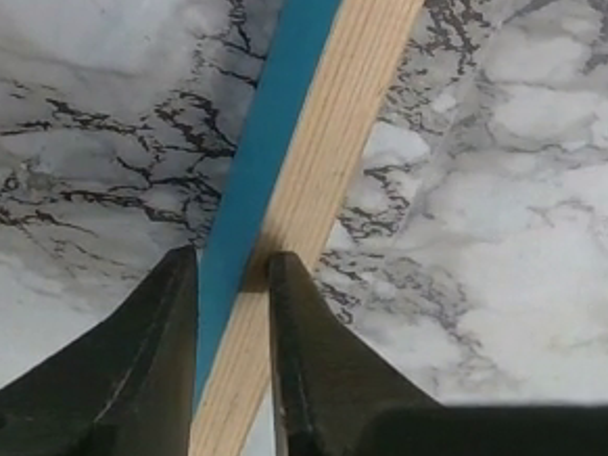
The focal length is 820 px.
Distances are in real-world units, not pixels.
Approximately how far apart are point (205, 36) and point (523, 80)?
70mm

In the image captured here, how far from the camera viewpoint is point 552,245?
0.206 meters

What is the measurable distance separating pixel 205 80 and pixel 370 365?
0.072 m

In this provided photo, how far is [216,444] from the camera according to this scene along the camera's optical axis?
171 millimetres

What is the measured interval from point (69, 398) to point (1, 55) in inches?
2.82

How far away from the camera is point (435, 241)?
0.626 ft

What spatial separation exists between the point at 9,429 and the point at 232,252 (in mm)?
86

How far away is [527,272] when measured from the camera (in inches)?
8.21

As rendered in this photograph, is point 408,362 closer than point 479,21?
No

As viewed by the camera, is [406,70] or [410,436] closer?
[410,436]

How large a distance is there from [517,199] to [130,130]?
0.093m

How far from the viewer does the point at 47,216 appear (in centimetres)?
15.2

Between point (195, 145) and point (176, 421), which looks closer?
point (176, 421)

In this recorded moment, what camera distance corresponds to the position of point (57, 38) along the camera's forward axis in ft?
0.436

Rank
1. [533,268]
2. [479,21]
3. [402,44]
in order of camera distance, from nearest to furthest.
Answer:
[402,44]
[479,21]
[533,268]

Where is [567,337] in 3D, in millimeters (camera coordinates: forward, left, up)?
(230, -72, -30)

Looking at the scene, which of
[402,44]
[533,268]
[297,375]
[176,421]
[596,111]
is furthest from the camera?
[533,268]

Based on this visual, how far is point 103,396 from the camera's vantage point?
84 millimetres

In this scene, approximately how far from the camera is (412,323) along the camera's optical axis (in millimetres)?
204

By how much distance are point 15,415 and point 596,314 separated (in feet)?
0.608

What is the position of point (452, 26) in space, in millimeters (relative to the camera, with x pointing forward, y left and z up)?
(158, -29, 39)

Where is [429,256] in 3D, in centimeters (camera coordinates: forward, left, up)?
(19.3, -2.9, -0.6)

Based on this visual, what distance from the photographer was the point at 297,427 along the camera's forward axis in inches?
2.94
